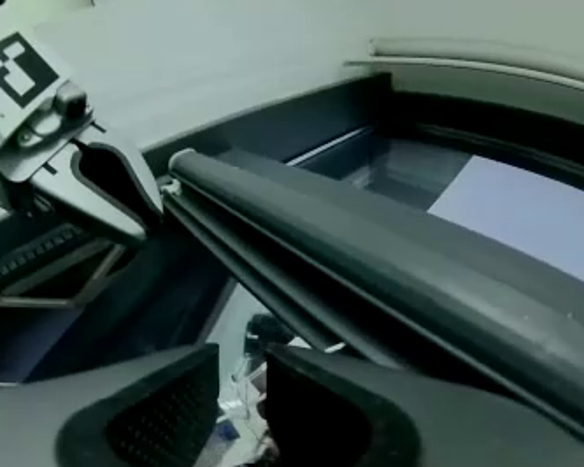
For this photo, is pixel (334, 43) or pixel (165, 114) closer to the camera? Pixel (165, 114) is closer.
So how far away from us is pixel (113, 390) in this picture? That's 2.2 inches.
Between pixel (113, 107) and pixel (62, 67), which is nearer the lens? Pretty sure it's pixel (62, 67).
What is the true 3D distance from pixel (64, 336) to pixel (334, 43)? Estimated: 33.6 inches.
